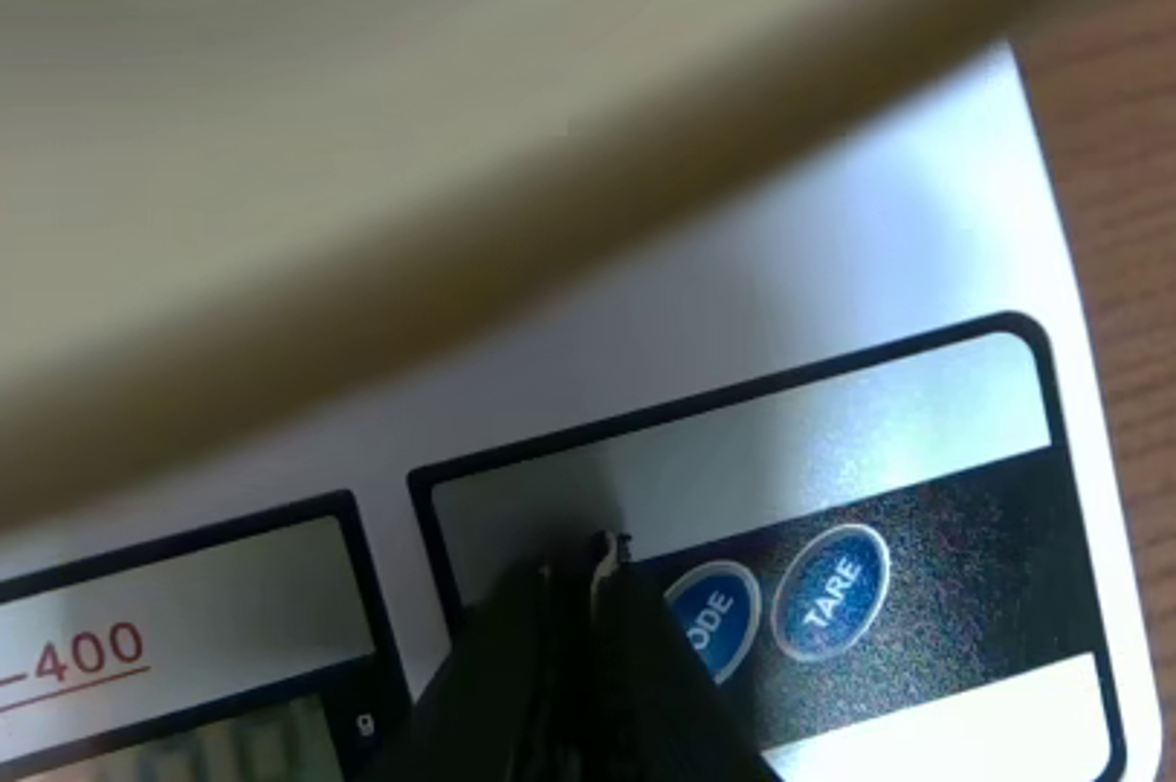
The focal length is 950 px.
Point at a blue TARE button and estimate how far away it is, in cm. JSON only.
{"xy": [835, 586], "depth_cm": 9.8}
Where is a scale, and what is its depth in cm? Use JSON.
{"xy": [795, 401], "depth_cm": 9.7}
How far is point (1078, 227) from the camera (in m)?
0.12
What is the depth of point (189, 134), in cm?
10.2
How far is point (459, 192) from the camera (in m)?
0.10
